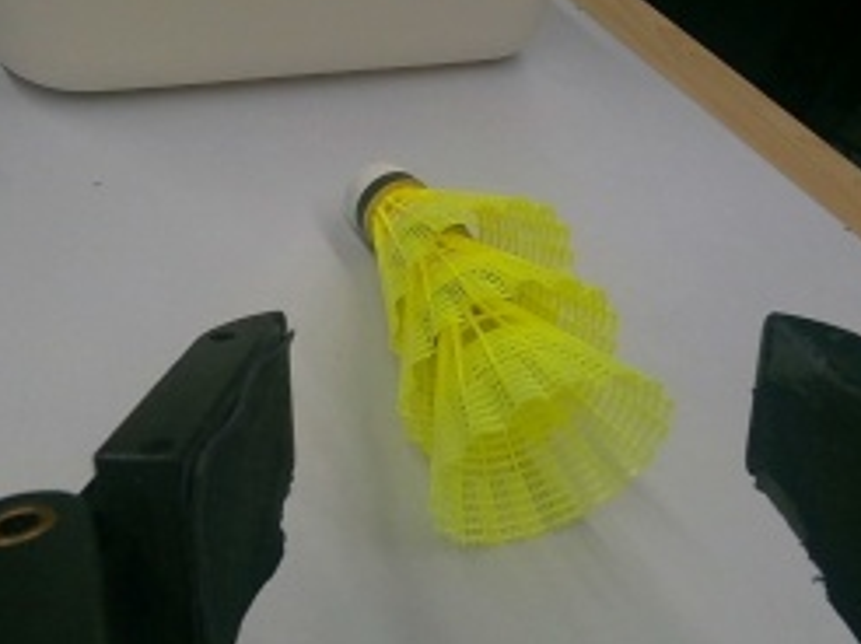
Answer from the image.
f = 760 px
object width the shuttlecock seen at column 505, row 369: 5.7 centimetres
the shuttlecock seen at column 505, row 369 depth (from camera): 18.2 centimetres
